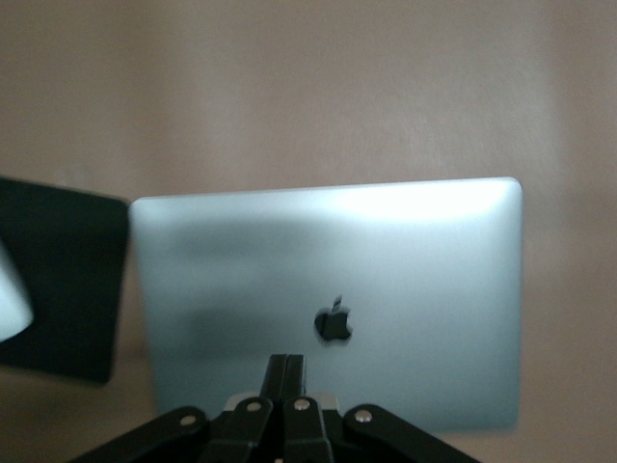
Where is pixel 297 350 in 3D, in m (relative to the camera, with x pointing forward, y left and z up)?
(0.306, 0.012, -0.094)

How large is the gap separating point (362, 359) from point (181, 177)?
0.207 meters

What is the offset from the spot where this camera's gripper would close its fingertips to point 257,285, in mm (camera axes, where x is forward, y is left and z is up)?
(136, 33, 23)

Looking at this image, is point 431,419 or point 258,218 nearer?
point 258,218

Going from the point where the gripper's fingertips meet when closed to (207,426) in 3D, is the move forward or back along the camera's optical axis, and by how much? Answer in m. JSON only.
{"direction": "back", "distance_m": 0.055}

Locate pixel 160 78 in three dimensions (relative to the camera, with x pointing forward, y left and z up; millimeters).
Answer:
(287, 117, 121)

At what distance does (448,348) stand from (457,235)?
0.307 ft

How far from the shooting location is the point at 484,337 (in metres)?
0.305

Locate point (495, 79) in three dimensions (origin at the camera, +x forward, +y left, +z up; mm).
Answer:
(284, -141, 120)

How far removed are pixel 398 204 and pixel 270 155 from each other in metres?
0.108

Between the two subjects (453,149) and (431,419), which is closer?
(453,149)

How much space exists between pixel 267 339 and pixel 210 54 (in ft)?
0.748

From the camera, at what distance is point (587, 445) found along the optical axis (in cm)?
32.0

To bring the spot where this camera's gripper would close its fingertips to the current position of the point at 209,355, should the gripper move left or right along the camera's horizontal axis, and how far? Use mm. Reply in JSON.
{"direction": "left", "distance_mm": 74}

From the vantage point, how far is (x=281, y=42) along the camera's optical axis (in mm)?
283

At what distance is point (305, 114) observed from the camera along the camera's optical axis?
0.289m

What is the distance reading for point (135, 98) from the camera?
0.288 metres

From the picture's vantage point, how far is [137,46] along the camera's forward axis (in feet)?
0.932

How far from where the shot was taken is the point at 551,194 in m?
0.294

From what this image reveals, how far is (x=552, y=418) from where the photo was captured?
31.7 cm

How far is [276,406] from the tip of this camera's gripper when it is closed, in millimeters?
44

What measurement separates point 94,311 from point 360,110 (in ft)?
0.889

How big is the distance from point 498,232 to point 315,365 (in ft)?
0.596

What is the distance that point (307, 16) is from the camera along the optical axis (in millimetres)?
280
